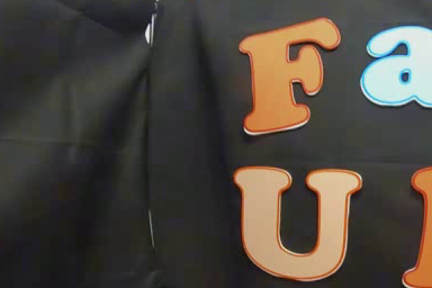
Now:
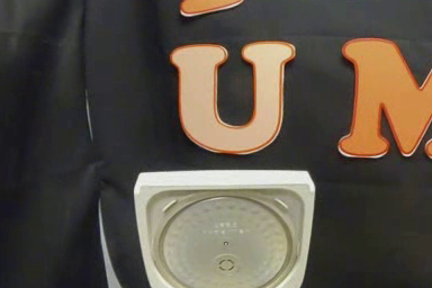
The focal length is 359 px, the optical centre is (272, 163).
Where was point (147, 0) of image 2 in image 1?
[211, 108]
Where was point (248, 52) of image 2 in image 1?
[312, 179]
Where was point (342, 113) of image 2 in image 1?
[409, 245]
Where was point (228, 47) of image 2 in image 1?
[293, 173]
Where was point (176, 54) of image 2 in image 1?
[239, 174]
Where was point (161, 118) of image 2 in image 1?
[224, 235]
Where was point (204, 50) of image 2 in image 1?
[268, 173]
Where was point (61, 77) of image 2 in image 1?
[123, 185]
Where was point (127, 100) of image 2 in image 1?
[191, 213]
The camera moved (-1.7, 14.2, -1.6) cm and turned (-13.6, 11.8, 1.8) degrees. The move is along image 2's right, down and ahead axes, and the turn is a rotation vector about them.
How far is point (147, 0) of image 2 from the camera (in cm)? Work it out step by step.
In image 1: (211, 108)
Lens distortion: too large to triangulate
Depth ~ 89.5 cm
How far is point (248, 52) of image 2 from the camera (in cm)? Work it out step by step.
In image 1: (312, 179)
Lens distortion: too large to triangulate
Depth ~ 83.8 cm
